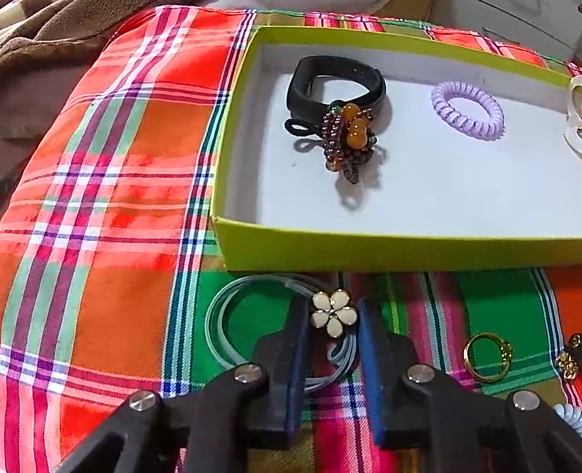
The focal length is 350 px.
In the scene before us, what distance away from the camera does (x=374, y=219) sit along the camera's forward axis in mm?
148

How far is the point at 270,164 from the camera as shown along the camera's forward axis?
0.164m

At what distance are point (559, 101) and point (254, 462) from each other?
0.311 m

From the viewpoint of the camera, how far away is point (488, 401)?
6.5cm

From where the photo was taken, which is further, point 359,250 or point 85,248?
point 85,248

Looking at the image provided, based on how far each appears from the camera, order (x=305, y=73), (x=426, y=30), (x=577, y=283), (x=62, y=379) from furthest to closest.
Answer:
(x=426, y=30)
(x=305, y=73)
(x=577, y=283)
(x=62, y=379)

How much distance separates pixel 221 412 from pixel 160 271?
0.079m

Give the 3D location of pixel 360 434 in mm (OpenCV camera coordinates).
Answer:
(22, 68, 103)

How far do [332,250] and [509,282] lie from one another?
3.43 inches

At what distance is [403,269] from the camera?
0.132 m

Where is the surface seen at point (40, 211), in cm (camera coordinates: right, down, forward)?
(-13.0, -1.1, 14.6)

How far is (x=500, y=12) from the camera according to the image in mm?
583

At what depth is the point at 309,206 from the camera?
15.1cm

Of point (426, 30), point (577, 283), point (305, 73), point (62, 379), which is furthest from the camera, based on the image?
point (426, 30)

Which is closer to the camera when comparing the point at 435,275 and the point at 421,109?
the point at 435,275

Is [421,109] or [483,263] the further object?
[421,109]

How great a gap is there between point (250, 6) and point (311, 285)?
391 mm

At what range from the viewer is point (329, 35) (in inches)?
7.44

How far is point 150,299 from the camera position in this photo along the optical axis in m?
0.128

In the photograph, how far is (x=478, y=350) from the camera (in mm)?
119

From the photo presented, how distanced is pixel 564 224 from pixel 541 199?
0.021 m

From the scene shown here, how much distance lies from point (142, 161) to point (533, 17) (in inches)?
34.22

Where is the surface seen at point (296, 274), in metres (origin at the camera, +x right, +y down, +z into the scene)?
(0.002, 0.015, 0.135)
